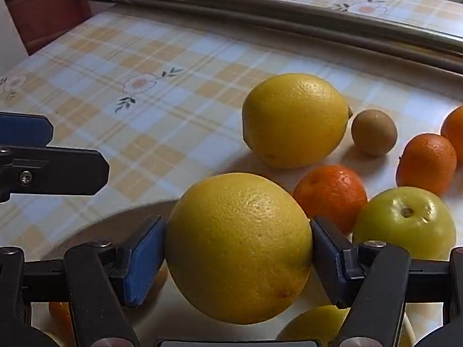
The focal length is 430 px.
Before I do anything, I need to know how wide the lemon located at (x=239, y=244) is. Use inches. About 1.7 in
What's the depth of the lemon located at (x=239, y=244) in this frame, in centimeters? About 11.6 cm
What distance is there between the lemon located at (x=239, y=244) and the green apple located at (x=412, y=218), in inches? About 3.5 in
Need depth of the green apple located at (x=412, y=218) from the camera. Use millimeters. About 165 mm
